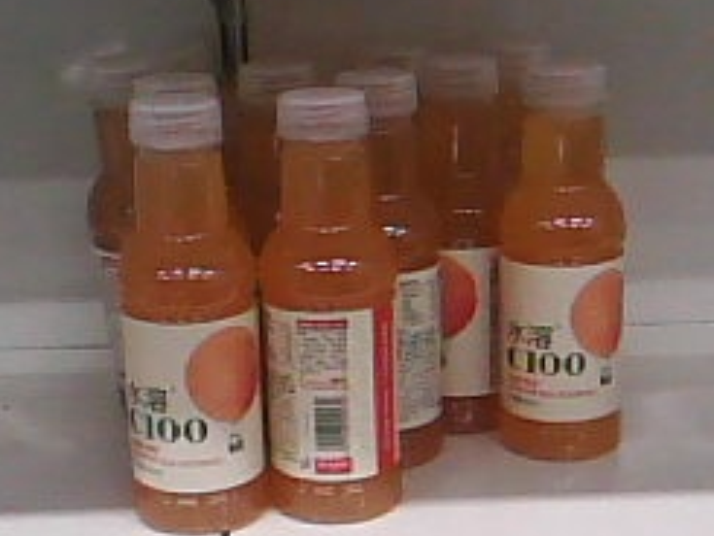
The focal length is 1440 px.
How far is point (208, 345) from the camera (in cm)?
63.5
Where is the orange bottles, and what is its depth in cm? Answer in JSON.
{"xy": [281, 307], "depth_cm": 64.4}
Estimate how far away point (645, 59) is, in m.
0.834
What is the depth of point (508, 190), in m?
0.737
